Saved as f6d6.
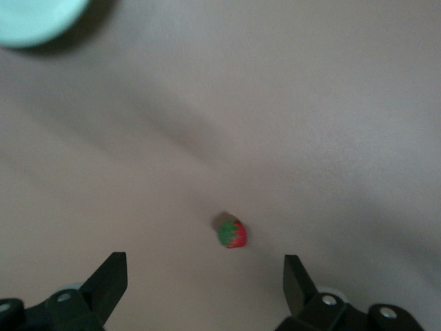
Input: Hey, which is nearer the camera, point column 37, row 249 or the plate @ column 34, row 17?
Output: the plate @ column 34, row 17
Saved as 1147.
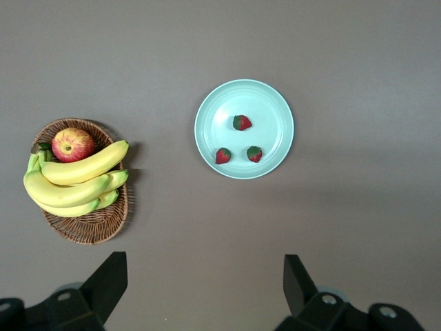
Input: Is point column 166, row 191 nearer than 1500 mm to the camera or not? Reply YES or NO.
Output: YES
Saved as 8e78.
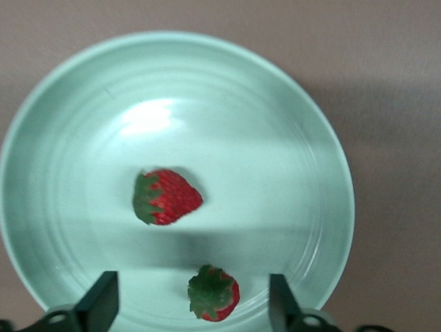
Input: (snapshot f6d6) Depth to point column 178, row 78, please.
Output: 276 mm
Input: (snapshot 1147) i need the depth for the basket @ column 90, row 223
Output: 610 mm
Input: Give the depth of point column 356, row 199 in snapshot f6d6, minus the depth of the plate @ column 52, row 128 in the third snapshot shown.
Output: 125 mm
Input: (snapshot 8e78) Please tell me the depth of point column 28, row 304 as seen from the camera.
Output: 213 mm
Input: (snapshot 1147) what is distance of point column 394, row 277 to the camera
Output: 589 mm
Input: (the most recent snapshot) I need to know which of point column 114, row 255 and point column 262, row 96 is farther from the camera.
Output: point column 114, row 255
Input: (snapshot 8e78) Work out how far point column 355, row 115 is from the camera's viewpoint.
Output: 178 mm
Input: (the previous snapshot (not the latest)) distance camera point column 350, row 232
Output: 578 mm
